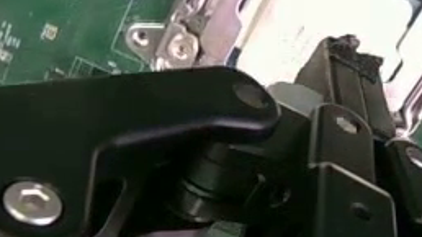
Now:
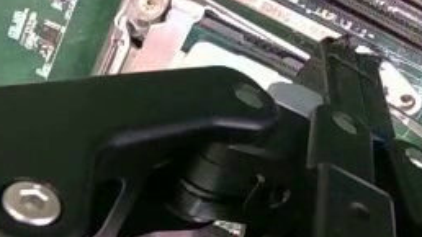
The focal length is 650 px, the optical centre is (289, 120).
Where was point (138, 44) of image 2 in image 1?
out of view
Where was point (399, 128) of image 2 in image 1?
out of view
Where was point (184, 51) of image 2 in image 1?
out of view
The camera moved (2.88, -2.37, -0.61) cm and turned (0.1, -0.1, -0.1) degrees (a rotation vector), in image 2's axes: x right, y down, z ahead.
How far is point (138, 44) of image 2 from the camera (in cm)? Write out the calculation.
Same point in image 1: out of view, so can't triangulate
Estimated depth ≈ 18.8 cm
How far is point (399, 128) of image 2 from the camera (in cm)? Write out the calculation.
Same point in image 1: out of view, so can't triangulate
Estimated depth ≈ 20.5 cm
